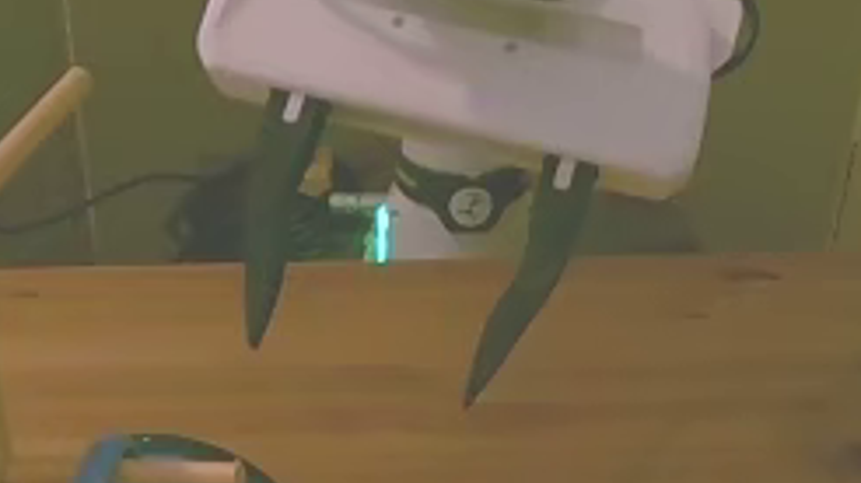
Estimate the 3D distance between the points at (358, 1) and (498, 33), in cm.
5.6
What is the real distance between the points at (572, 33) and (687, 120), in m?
0.055
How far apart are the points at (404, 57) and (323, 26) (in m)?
0.035
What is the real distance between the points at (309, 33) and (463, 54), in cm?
6.1
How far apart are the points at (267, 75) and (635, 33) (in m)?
0.141
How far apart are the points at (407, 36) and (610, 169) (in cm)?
9.4
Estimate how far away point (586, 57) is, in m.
0.512
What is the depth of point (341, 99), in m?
0.559
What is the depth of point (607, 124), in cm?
50.6
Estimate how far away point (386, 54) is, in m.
0.528
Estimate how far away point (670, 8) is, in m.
0.509
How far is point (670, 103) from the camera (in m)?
0.503
